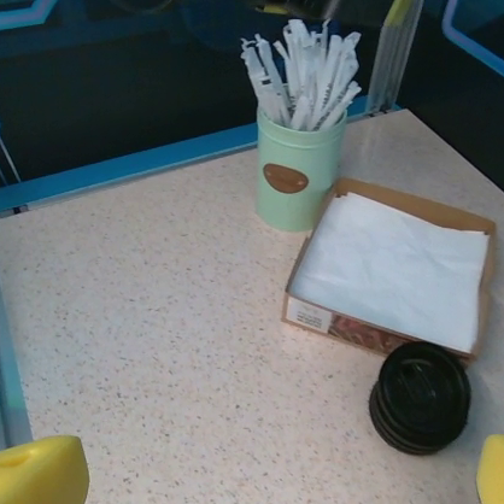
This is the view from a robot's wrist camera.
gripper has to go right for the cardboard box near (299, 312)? yes
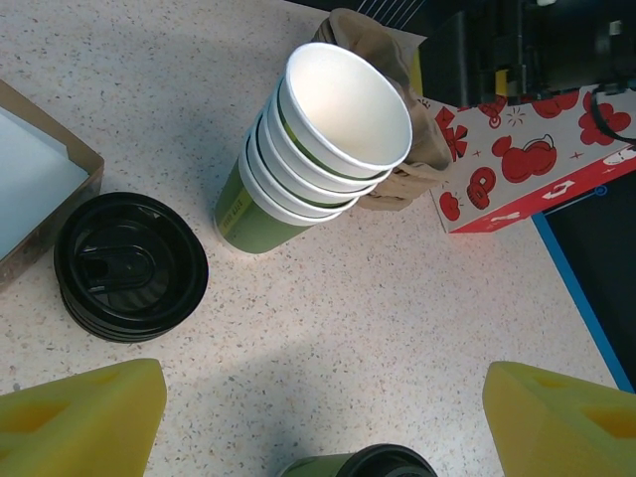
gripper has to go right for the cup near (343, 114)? yes
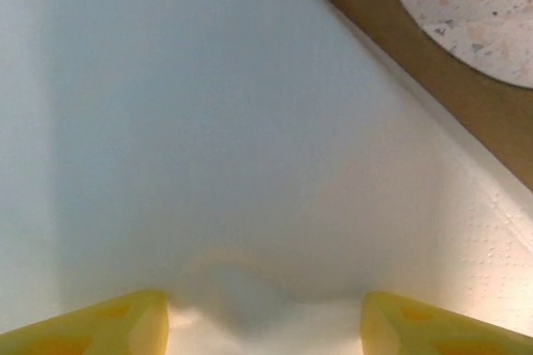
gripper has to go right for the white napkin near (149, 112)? no
